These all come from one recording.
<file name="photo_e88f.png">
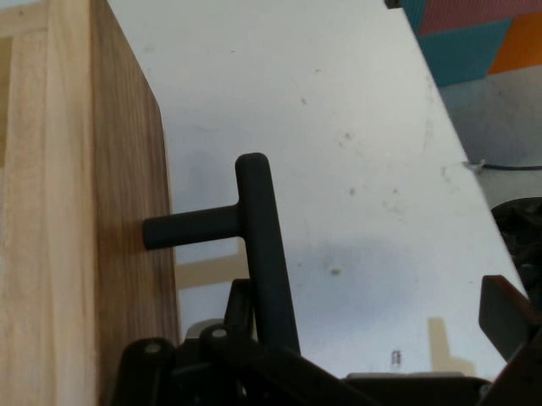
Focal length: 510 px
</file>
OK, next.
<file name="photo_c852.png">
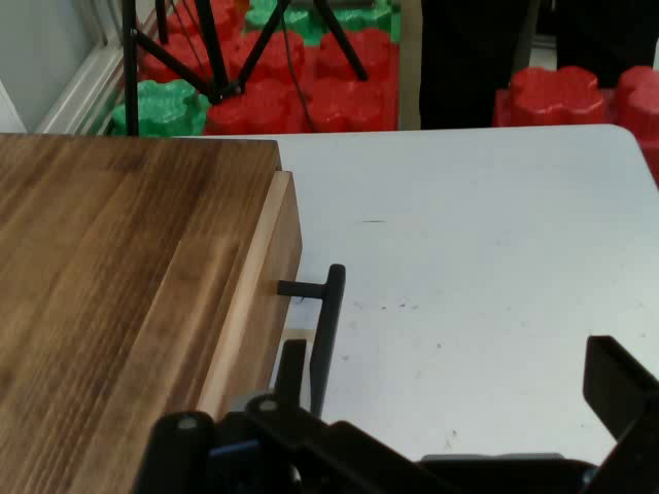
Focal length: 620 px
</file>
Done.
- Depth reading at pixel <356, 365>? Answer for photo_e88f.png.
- Close to 24.5 cm.
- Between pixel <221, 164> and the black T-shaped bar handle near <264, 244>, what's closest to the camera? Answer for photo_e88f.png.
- That's the black T-shaped bar handle near <264, 244>.
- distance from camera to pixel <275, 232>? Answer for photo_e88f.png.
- 18.6 cm.
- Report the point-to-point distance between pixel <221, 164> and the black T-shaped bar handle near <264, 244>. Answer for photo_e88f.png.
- My estimate is 12.2 cm.
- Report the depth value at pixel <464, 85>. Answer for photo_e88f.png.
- 95.6 cm.
